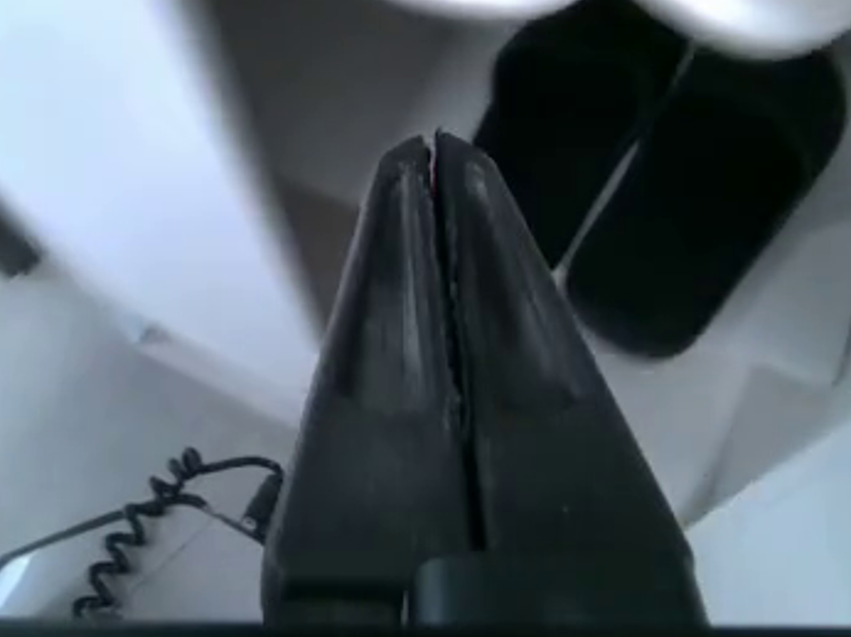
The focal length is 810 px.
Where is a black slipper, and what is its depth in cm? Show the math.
Position in the image: (748, 131)
Edges: (638, 150), (776, 232)
Size in the image = √((776 − 638)² + (232 − 150)²) = 161 px
Physical size ≈ 9.0 cm
Distance = focal length × physical size / size in the image = 810 × 9.0 / 161 = 45.3 cm
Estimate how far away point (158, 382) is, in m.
0.917
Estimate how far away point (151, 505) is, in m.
0.846
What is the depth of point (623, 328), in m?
0.449
